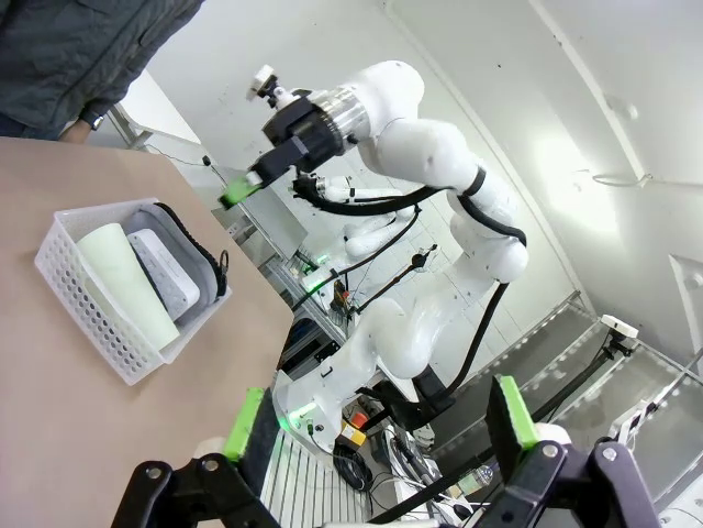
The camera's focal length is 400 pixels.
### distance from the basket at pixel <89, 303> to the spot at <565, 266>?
roughly 159.2 inches

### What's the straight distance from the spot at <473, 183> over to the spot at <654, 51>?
roughly 70.3 inches

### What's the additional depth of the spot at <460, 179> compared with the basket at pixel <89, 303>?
roughly 6.6 inches

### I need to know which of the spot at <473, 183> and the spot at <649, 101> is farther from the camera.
the spot at <649, 101>

